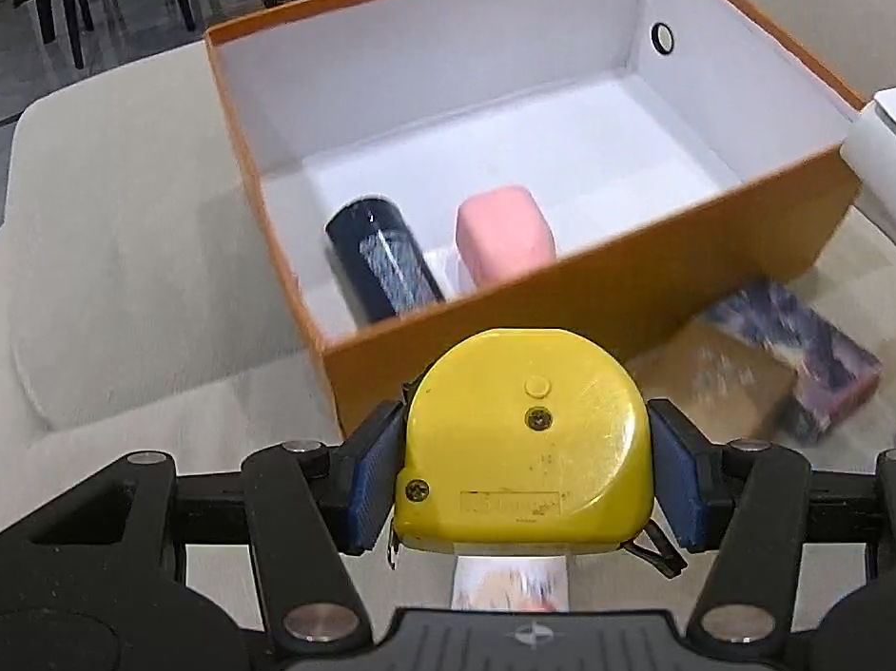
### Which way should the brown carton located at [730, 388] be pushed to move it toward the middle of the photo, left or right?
left

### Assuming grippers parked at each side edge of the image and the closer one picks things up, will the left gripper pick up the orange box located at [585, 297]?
no

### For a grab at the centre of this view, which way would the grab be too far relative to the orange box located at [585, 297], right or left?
left

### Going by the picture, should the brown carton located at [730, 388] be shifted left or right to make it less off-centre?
left

